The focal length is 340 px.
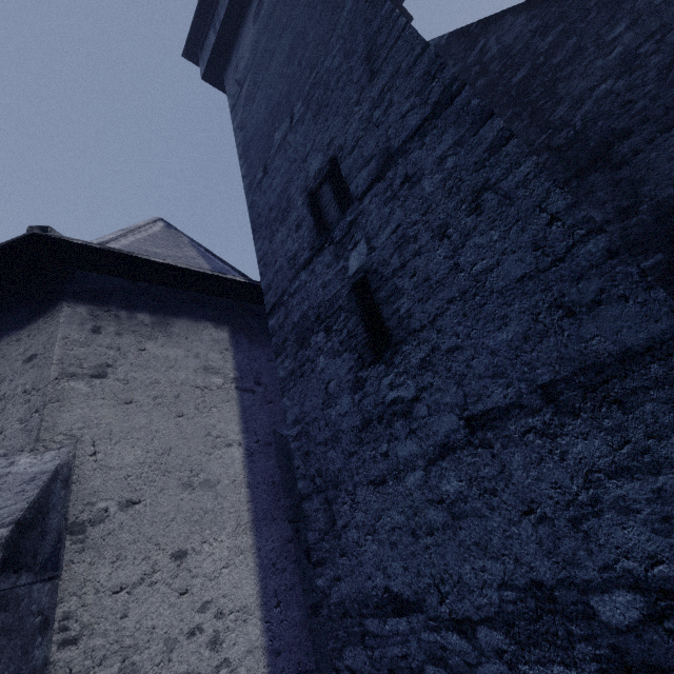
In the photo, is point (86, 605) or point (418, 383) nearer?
point (418, 383)

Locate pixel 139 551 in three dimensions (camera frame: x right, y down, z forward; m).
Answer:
(-1.89, 2.06, 3.23)

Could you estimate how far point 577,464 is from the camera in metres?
1.75

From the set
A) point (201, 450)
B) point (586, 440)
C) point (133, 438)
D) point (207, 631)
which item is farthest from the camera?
point (201, 450)

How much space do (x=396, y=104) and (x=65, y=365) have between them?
4.35 m

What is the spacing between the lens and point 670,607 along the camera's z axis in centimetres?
144

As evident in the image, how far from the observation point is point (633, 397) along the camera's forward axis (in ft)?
5.29

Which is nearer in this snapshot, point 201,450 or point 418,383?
point 418,383

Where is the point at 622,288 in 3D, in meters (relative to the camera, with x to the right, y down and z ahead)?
(1.44, -0.25, 1.69)

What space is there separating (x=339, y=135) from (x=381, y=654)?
4.91 metres

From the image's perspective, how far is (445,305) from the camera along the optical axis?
2.49m

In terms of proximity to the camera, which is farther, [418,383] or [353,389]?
[353,389]

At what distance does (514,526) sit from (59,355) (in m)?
4.52

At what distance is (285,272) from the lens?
14.7ft

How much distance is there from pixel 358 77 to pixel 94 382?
14.7 ft

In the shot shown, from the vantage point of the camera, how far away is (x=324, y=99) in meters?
4.23

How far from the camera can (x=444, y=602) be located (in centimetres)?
221

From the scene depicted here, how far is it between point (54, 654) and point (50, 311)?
3.32m

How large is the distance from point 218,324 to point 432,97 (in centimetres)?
393

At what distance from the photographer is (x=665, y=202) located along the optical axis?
345 centimetres

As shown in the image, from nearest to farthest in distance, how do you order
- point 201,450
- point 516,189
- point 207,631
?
1. point 516,189
2. point 207,631
3. point 201,450

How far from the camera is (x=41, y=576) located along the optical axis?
2.57 m

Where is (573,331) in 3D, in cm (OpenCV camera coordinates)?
(129, -3, 184)
